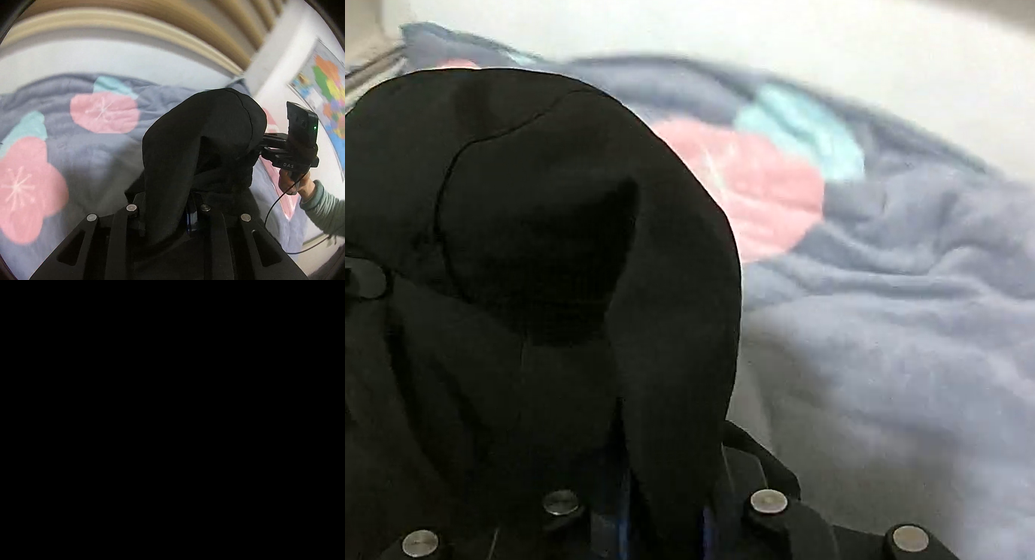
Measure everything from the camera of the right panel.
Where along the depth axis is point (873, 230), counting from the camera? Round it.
Around 37 cm
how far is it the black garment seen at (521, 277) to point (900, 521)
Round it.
Around 24 cm
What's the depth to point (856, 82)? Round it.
Around 45 cm
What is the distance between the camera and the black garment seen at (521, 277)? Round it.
Around 15 cm
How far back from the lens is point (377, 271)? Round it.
Around 16 cm
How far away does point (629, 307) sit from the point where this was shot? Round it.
Around 10 cm
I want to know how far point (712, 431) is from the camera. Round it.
Around 9 cm
